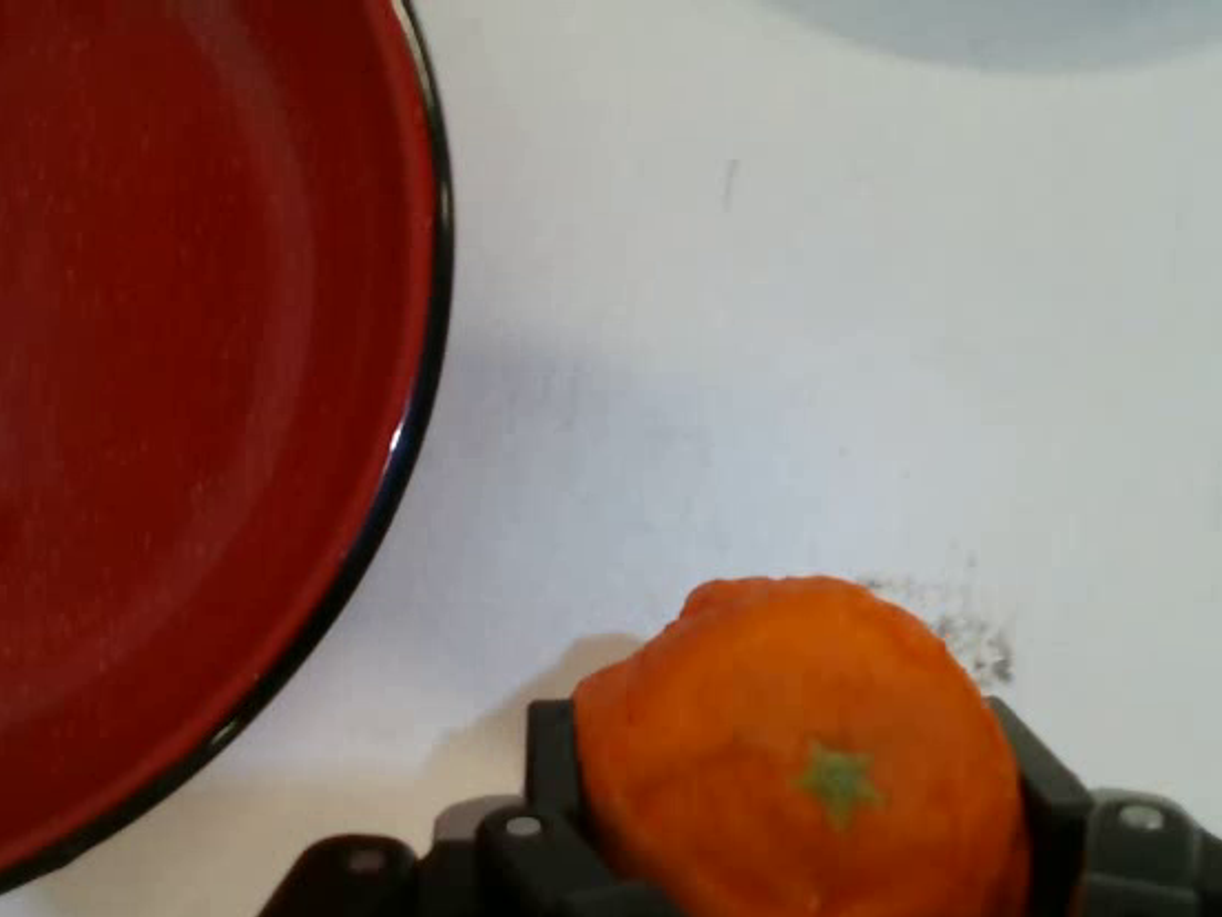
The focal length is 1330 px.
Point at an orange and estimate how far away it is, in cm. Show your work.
Position in the image: (802, 769)
Endpoints: (588, 790), (1015, 766)
Apparent size = sqrt((1015 - 588)**2 + (790 - 766)**2) = 428 px
Physical size ~ 4.8 cm
Distance = focal length * physical size / apparent size = 1330 * 4.8 / 428 = 14.9 cm
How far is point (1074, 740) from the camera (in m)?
0.27
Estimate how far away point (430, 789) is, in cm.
26.1
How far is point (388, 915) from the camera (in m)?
0.13
